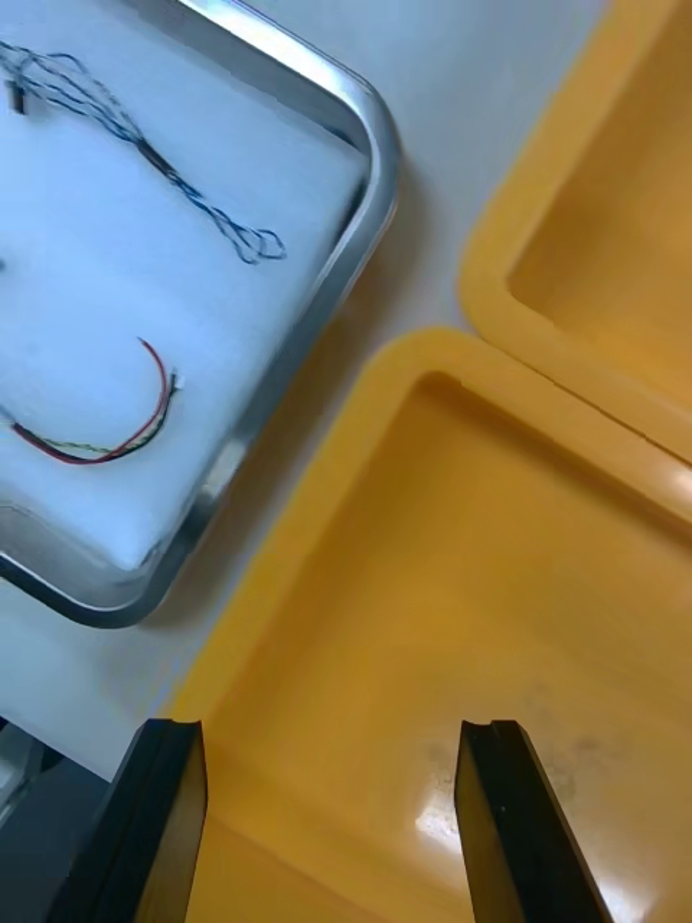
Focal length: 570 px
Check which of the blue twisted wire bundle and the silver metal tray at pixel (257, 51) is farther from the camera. The blue twisted wire bundle
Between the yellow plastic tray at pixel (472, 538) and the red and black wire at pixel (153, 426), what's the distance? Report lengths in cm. 15.6 cm
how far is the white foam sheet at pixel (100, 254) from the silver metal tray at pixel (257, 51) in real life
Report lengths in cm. 10.7 cm
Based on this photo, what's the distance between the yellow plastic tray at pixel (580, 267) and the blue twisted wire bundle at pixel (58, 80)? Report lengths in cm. 23.5 cm
